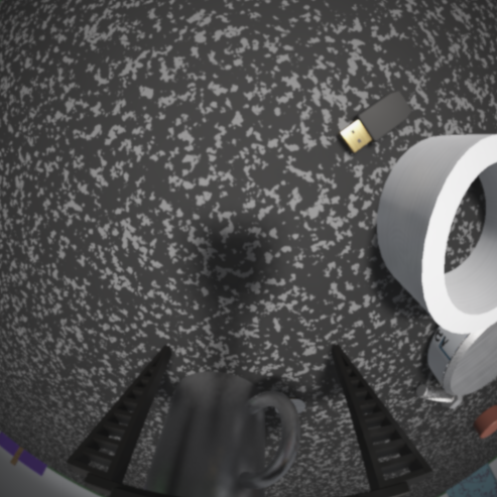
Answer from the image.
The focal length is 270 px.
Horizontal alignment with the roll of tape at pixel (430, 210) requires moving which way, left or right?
right
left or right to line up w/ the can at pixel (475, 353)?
right
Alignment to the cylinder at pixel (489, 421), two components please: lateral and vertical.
right 299 mm, down 154 mm
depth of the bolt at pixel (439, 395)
164 mm
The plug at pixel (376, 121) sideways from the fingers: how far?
right 62 mm
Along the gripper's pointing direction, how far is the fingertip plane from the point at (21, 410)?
6 mm
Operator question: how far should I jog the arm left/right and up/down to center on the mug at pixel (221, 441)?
left 14 mm, down 23 mm
